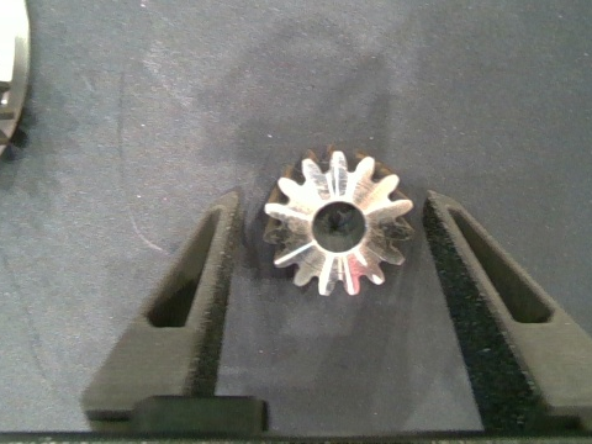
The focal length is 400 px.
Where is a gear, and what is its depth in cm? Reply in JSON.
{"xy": [339, 215], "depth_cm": 11.2}
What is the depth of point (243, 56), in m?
0.123
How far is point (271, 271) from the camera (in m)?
0.143
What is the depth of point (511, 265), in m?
0.091
